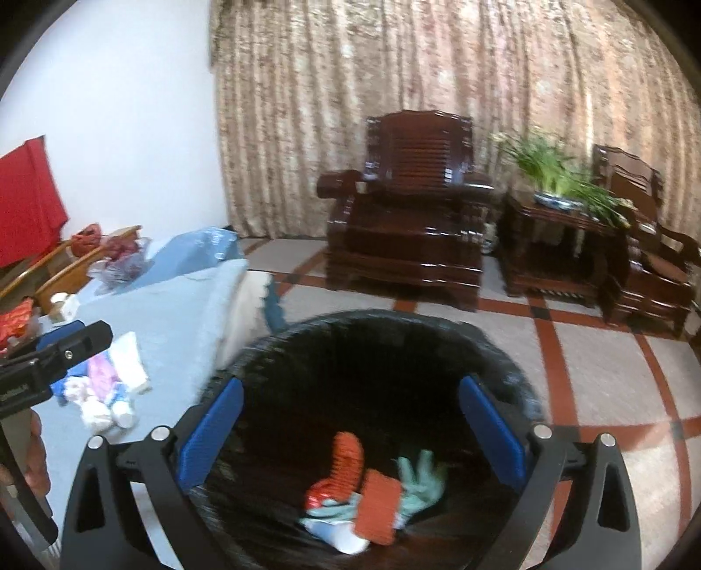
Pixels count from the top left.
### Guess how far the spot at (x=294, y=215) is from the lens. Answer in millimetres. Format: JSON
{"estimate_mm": 2308}

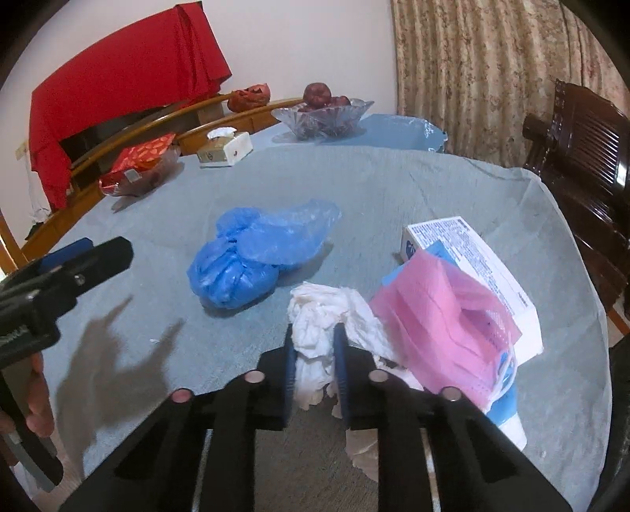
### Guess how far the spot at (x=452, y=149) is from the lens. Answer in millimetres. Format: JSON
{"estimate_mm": 1750}

